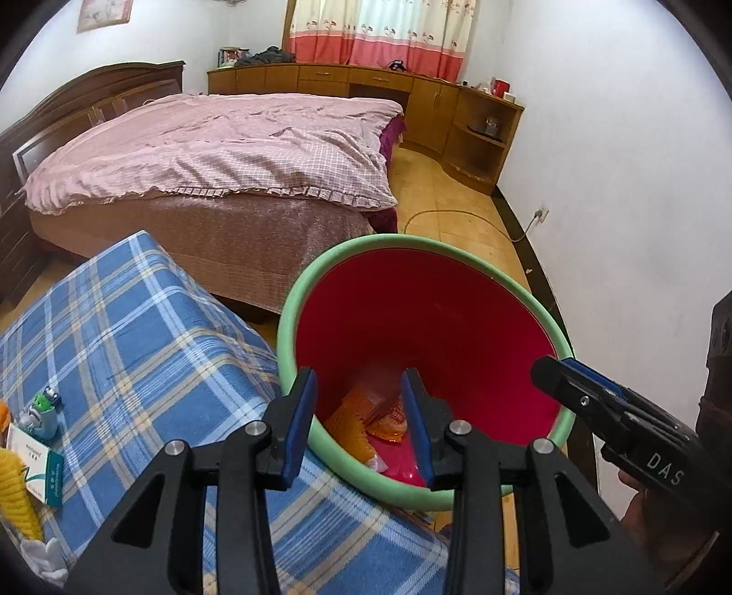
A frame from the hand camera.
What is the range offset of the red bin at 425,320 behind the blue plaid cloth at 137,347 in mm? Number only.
151
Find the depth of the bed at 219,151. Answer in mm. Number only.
582
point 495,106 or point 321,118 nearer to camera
point 321,118
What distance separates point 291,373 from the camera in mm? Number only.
168
